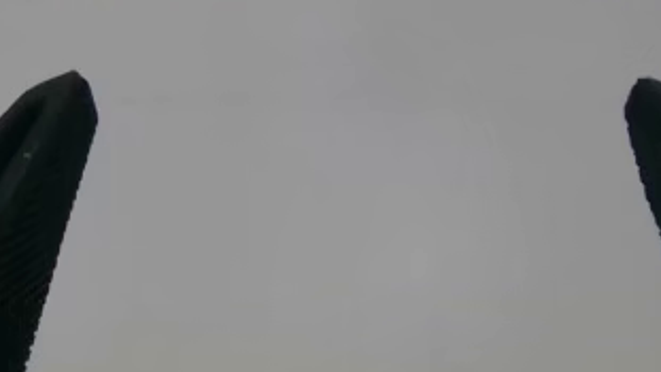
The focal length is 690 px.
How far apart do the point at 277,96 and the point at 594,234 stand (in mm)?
158

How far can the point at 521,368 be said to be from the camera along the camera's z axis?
9.95 inches

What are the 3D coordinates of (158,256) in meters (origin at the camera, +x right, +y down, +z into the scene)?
(-0.068, 0.027, 0.276)

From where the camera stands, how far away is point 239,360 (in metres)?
0.25

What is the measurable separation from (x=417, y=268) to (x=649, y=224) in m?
0.10

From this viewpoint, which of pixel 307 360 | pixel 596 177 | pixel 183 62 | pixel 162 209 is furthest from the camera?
pixel 183 62

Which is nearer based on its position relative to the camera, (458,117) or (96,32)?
(458,117)

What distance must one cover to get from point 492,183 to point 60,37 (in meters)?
0.24

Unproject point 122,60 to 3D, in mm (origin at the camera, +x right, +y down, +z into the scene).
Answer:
(-109, -66, 354)

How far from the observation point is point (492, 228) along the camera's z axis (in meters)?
0.29

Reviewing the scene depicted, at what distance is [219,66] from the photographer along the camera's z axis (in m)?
0.35

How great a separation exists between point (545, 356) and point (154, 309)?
0.472 feet

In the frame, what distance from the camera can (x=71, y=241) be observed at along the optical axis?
278mm

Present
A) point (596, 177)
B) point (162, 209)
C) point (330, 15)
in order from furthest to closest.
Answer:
point (330, 15) > point (596, 177) > point (162, 209)

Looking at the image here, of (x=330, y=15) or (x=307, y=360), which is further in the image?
(x=330, y=15)

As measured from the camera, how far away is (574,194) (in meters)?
0.31

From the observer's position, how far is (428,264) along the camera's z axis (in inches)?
10.99

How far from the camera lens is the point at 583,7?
404 millimetres

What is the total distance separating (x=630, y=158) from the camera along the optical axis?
0.32 meters

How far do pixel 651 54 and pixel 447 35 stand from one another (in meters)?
0.11

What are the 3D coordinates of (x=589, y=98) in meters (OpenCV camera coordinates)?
(0.131, -0.045, 0.350)

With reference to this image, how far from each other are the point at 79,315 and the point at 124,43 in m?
0.17

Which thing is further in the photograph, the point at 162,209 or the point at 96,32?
the point at 96,32
